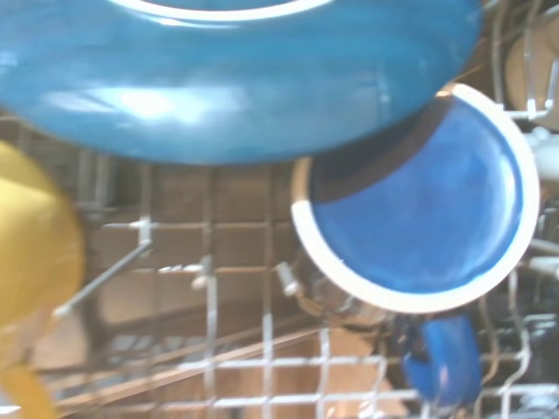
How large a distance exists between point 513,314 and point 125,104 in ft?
0.802

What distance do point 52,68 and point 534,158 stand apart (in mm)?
227

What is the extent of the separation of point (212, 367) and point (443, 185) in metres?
0.181

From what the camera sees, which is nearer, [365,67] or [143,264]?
[365,67]

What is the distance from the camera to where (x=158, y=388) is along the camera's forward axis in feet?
0.994

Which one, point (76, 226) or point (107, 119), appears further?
point (76, 226)

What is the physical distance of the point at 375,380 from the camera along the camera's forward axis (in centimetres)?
30.9

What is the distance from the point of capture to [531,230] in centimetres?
17.8

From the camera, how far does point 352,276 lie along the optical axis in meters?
0.175

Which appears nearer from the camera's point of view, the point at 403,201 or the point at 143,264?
the point at 403,201

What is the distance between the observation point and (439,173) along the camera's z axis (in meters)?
0.189

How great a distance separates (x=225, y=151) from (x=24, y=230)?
0.099m

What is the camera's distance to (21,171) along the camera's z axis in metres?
0.222

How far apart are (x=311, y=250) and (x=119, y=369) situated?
0.580 ft

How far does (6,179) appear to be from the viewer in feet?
0.694

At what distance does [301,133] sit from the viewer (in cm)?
16.1

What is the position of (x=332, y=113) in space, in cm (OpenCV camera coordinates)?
(1.4, -3.1, 16.3)

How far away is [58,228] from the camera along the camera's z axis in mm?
225

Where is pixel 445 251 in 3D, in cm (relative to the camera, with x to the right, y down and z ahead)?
(5.4, 1.4, 18.1)

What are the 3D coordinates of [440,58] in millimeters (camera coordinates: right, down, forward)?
(53, -53, 181)

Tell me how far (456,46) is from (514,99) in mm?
123
